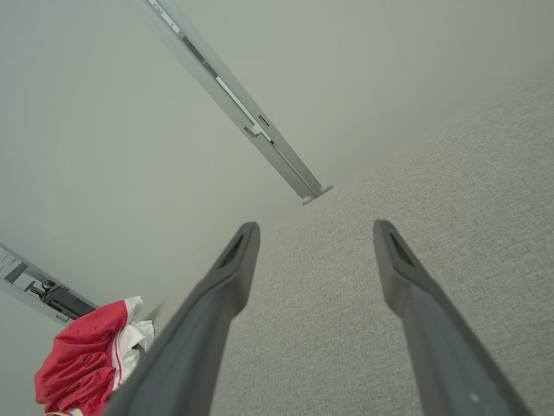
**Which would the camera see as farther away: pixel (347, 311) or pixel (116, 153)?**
pixel (116, 153)

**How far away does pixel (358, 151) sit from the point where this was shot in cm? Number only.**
75.3

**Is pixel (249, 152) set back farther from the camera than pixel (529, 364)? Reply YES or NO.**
YES

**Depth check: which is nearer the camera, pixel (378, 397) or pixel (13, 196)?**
pixel (378, 397)

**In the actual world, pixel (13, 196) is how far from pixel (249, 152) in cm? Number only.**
80.5

